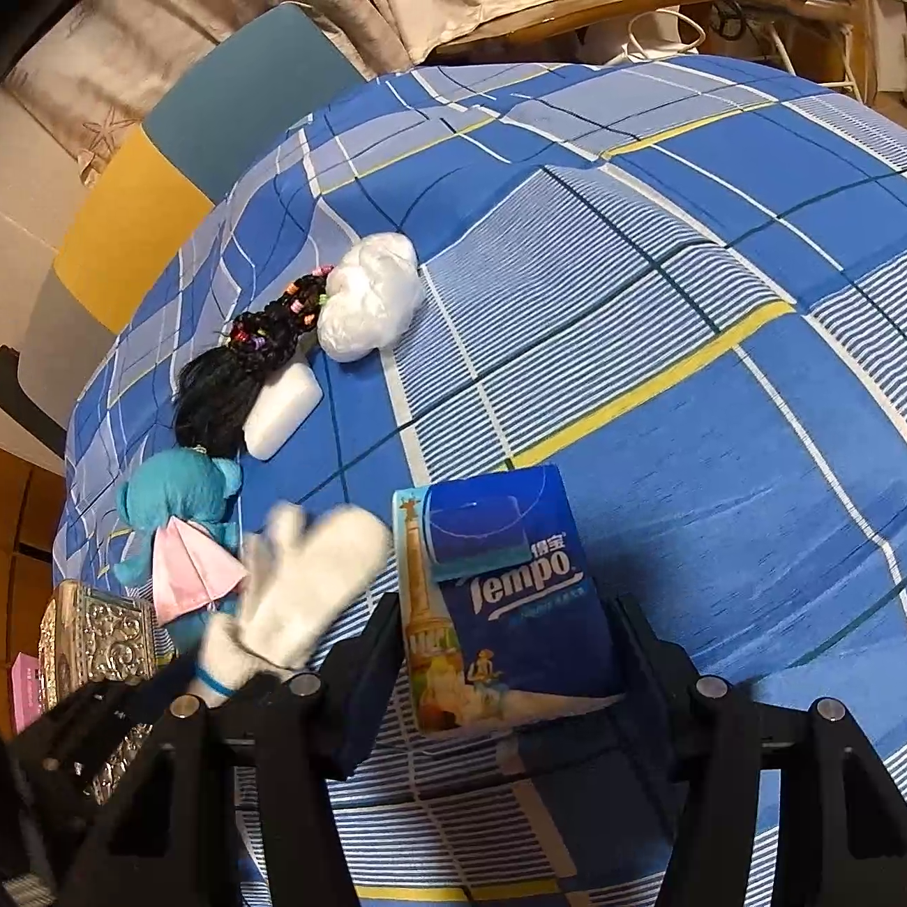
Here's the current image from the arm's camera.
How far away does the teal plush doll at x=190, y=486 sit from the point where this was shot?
The camera is 20.7 centimeters from the teal plush doll at x=190, y=486.
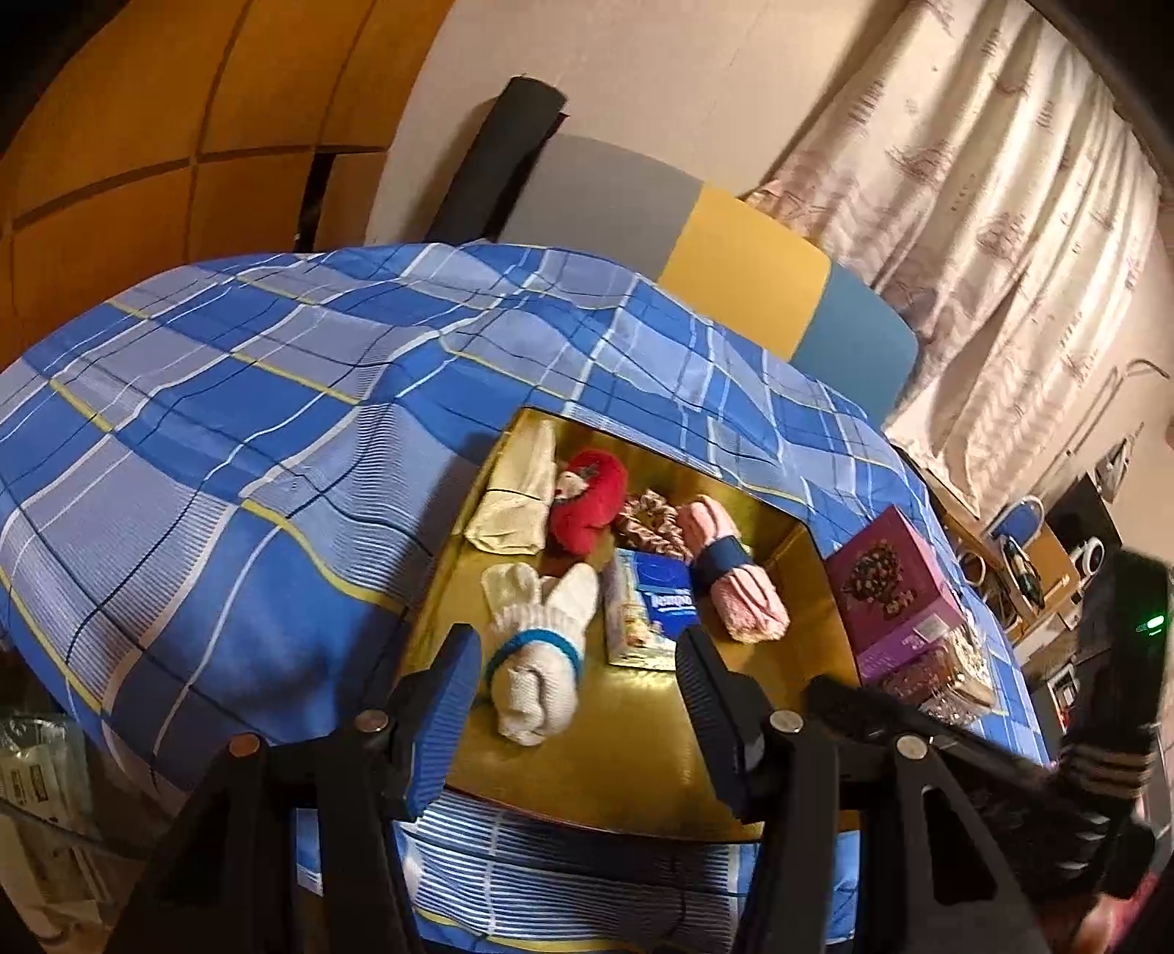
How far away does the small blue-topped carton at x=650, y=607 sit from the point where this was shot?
The camera is 25.9 centimeters from the small blue-topped carton at x=650, y=607.
